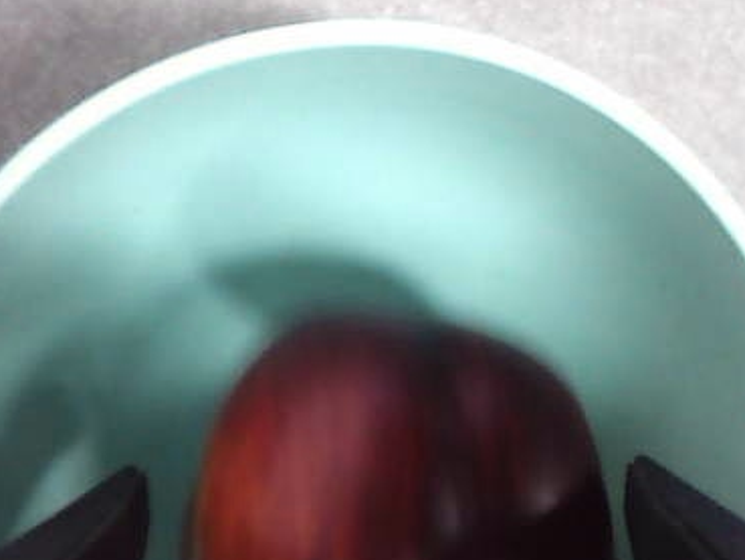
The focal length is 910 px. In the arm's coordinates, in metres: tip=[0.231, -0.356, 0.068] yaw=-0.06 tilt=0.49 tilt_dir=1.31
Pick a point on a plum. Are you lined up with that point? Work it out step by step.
Plum: pixel (396, 552)
Where the gripper would land: (397, 488)
Error right in the picture ≈ -0.003 m
Error up in the picture ≈ -0.004 m
Picture right, in the arm's axes = (cos(yaw), sin(yaw)) = (cos(-0.06), sin(-0.06)) = (0.998, -0.060)
Picture up, in the arm's axes = (-sin(yaw), cos(yaw)) = (0.060, 0.998)
Move = error right × picture right + error up × picture up = -0.003 × (0.998, -0.060) + (-0.004) × (0.060, 0.998) = (-0.003, -0.004) m
Target = tip + move = (0.231, -0.356) + (-0.003, -0.004) = (0.228, -0.360) m
Distance to move = √((-0.003)² + (-0.004)²) = 0.005 m
Lined up (within 0.02 m)? 0.005 < 0.02, so yes
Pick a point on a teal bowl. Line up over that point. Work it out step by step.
Teal bowl: pixel (334, 124)
Where the gripper would land: (397, 488)
Error right in the picture ≈ -0.009 m
Error up in the picture ≈ 0.053 m
Picture right, in the arm's axes = (cos(yaw), sin(yaw)) = (cos(-0.06), sin(-0.06)) = (0.998, -0.060)
Picture up, in the arm's axes = (-sin(yaw), cos(yaw)) = (0.060, 0.998)
Move = error right × picture right + error up × picture up = -0.009 × (0.998, -0.060) + 0.053 × (0.060, 0.998) = (-0.006, 0.053) m
Target = tip + move = (0.231, -0.356) + (-0.006, 0.053) = (0.225, -0.303) m
Distance to move = √((-0.006)² + 0.053²) = 0.053 m
Lined up already (within 0.02 m)? 0.053 ≥ 0.02, so no
